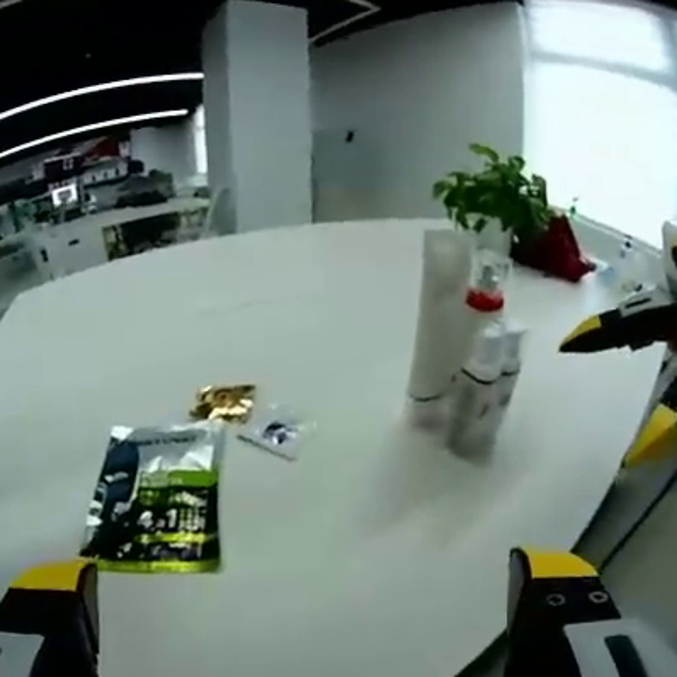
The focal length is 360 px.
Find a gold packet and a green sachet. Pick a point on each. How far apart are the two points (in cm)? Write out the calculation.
Gold packet: at (223, 398), depth ≈ 38.9 cm
Green sachet: at (153, 494), depth ≈ 27.9 cm
Offset in the image plane ≈ 8.8 cm
Depth offset = 38.9 - 27.9 = 11.0 cm
Total distance = √(offset in the image plane² + depth offset²) = √(8.8² + 11.0²) = 14.1 cm
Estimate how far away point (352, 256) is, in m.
0.864
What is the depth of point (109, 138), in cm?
372.5
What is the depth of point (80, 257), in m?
1.893
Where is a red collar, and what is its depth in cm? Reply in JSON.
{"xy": [485, 300], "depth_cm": 28.5}
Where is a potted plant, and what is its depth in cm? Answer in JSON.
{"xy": [502, 198], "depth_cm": 76.8}
